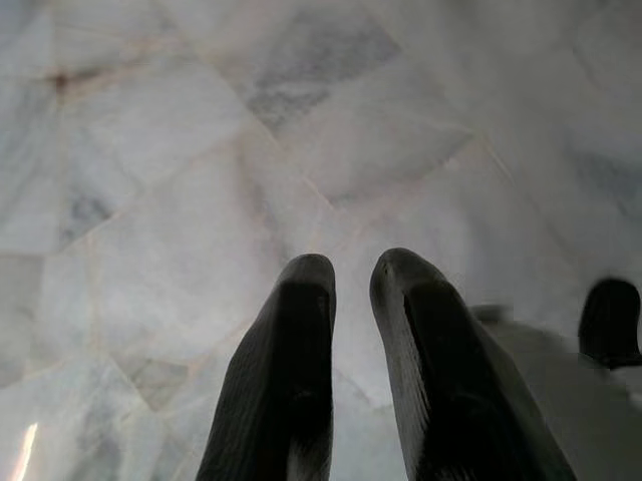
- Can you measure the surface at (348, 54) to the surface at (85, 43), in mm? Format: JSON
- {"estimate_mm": 539}
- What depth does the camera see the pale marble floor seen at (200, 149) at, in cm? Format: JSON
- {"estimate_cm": 70.5}
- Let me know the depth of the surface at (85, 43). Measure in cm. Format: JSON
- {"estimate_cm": 80.6}
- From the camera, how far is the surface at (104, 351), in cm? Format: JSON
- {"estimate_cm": 72.2}
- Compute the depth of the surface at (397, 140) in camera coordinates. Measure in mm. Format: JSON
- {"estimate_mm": 655}
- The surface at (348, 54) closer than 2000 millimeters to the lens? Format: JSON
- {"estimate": true}
